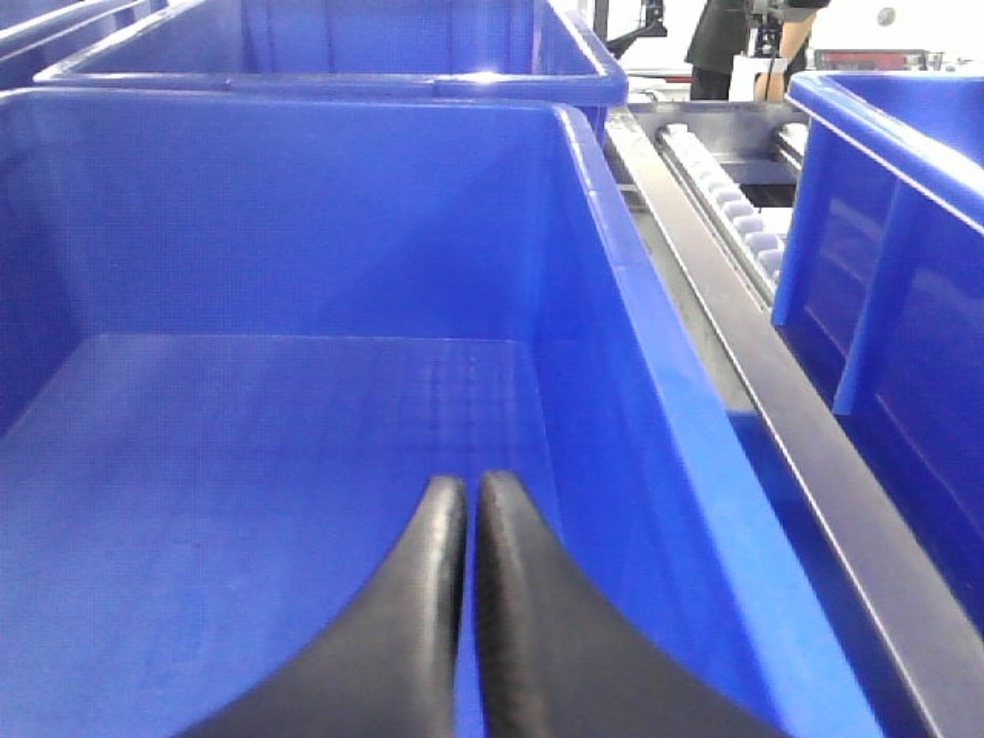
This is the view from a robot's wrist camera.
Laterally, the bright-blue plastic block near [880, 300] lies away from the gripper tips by 21.8 centimeters right.
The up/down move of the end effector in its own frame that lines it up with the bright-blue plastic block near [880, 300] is 5.9 centimeters down.
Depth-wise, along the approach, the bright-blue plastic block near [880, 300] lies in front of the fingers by 27.5 centimeters.
